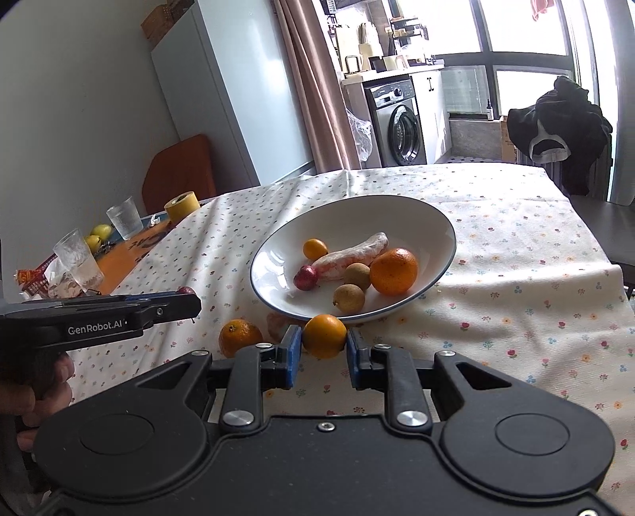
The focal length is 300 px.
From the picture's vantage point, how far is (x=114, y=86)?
94.7 cm

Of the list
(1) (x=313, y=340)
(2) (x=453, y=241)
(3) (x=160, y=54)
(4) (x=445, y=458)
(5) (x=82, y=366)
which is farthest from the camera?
(3) (x=160, y=54)

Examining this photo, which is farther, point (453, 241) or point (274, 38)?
point (274, 38)

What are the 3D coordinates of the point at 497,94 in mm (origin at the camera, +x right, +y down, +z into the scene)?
(1536, -1499, 2007)

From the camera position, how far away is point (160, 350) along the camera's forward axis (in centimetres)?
28.2

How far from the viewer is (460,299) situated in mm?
237

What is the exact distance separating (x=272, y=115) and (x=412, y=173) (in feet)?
2.732

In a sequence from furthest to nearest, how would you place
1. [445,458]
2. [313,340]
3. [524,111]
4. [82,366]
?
1. [524,111]
2. [82,366]
3. [313,340]
4. [445,458]

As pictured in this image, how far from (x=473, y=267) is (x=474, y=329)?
0.079 meters

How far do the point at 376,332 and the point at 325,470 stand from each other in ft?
0.658

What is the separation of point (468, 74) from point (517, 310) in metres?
2.852

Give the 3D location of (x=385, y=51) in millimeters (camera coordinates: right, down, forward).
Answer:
(565, -2006, 2264)

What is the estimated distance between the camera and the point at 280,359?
0.100 metres

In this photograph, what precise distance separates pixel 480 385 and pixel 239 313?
0.886 ft

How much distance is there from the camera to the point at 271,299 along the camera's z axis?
0.259 meters

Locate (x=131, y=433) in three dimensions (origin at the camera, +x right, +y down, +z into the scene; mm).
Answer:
(-40, 36, 44)

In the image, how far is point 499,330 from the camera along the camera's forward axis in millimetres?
203

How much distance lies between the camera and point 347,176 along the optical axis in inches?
21.49

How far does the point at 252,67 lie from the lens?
0.964m

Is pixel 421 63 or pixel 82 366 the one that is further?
pixel 421 63

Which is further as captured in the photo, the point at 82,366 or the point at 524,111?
the point at 524,111

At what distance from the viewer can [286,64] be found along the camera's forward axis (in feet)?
3.539

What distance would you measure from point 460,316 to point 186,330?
0.914ft
